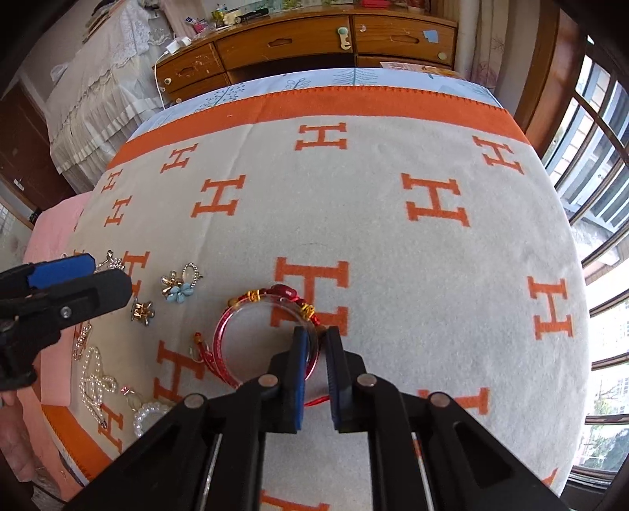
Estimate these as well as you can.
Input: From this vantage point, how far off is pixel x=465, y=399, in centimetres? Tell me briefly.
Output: Pixel x=465, y=399 lies at roughly 10.1 centimeters from the camera.
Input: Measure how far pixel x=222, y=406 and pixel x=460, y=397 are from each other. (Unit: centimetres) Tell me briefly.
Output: The direct distance between pixel x=222, y=406 and pixel x=460, y=397 works out to 12.0 centimeters.
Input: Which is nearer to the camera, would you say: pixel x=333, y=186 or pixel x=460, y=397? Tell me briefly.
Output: Weighing pixel x=333, y=186 against pixel x=460, y=397 for camera distance, the nearer is pixel x=460, y=397.
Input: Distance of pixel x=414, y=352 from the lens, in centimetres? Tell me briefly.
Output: From the viewpoint of this photo, pixel x=414, y=352 is 11.8 centimeters away.
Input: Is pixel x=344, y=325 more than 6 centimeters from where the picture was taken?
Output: yes
